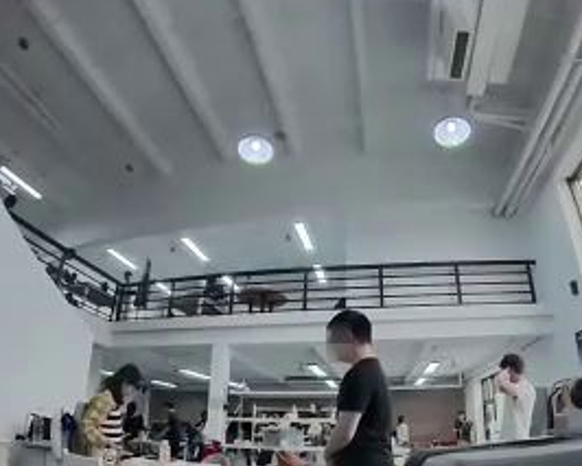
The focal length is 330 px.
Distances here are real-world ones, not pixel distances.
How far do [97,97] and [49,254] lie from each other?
2.735 metres

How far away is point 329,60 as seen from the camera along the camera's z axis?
5.003m

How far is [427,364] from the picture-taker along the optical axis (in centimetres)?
602.9

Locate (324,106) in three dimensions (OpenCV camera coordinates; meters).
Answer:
(0.523, -2.145, 5.648)

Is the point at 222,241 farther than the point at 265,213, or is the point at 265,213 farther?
the point at 222,241

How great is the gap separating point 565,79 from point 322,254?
574.9 centimetres

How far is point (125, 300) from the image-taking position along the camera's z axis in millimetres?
6357

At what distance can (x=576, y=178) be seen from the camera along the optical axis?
3865 mm

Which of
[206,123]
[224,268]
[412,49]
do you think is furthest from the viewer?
[224,268]

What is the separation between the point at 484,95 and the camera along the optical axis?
4500 mm

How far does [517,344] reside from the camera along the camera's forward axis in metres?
4.794

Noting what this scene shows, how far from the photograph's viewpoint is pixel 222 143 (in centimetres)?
648.1

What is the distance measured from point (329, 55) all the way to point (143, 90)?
3.113 metres

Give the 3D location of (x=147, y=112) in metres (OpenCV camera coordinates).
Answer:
(-2.583, -2.240, 6.054)

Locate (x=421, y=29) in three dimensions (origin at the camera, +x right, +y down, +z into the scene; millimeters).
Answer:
(1633, -2870, 4215)

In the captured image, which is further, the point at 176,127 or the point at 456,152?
the point at 176,127

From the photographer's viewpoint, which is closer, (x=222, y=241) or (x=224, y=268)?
(x=222, y=241)

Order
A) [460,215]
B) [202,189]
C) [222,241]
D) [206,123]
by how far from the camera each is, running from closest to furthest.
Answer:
[460,215] → [206,123] → [202,189] → [222,241]

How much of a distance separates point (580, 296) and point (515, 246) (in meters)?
1.759

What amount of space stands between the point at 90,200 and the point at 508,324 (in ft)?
29.659

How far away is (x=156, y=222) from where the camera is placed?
22.637 feet

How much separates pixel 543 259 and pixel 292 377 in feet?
16.857

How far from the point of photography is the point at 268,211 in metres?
6.249
